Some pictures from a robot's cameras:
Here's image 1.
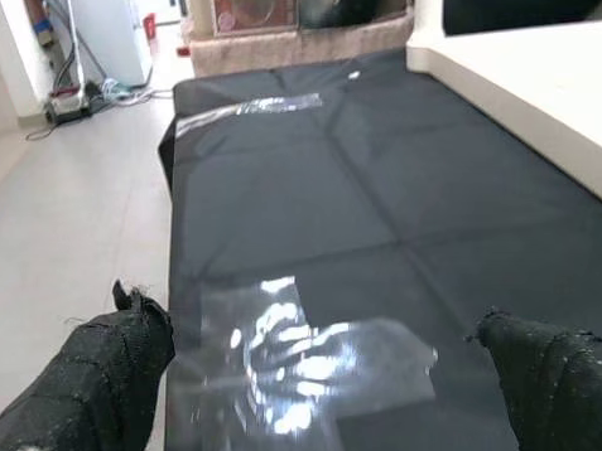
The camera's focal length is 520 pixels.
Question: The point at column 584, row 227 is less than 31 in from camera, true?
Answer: Yes.

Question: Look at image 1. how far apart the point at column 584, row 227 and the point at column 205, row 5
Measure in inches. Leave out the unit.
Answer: 41.0

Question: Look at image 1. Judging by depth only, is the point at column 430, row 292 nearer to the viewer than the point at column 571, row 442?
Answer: No.

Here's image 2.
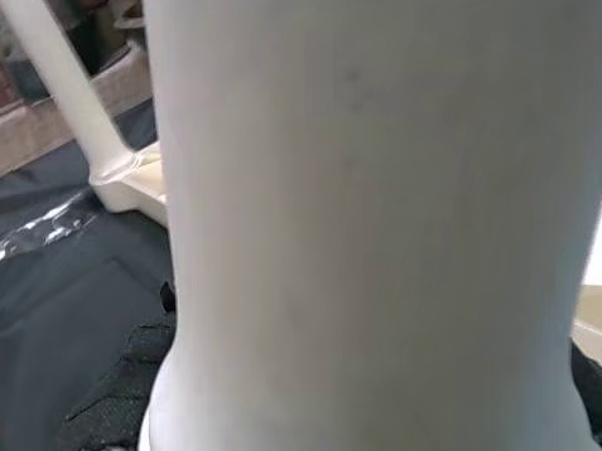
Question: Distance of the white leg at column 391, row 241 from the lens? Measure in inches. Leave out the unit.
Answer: 2.1

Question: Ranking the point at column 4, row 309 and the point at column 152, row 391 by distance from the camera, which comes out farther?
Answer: point at column 4, row 309

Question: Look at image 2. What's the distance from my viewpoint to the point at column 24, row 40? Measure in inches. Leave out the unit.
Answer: 17.0

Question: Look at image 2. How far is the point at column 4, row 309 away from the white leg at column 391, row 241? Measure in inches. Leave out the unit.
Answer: 18.5

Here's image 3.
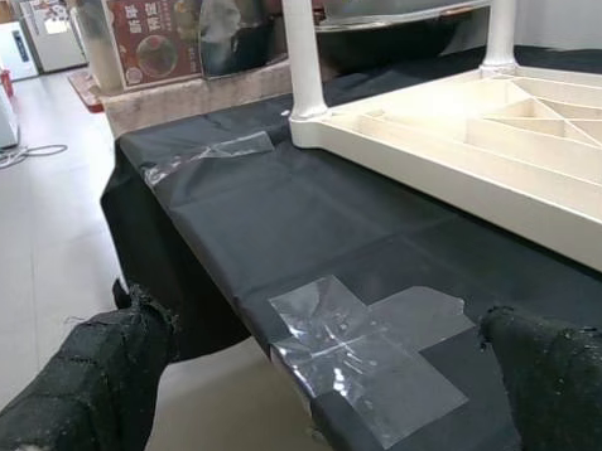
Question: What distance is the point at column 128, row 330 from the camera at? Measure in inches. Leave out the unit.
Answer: 3.3

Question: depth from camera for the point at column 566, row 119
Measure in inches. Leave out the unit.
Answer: 20.5

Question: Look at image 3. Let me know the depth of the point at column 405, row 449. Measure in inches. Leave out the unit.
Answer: 10.0

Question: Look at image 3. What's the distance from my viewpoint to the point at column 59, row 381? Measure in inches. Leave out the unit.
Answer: 2.8

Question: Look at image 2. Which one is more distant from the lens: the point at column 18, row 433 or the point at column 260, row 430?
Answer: point at column 18, row 433

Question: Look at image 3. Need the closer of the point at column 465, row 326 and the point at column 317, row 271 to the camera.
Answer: point at column 465, row 326

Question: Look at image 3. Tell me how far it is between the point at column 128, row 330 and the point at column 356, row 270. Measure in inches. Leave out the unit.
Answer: 13.0

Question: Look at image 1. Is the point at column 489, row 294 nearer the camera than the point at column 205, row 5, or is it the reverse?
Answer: point at column 489, row 294

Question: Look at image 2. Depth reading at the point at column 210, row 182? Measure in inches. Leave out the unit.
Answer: 2.4

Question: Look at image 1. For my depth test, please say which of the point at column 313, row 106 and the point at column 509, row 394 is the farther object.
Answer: point at column 313, row 106

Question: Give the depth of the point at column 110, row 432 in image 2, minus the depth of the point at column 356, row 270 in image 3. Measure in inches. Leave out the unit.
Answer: -13.5

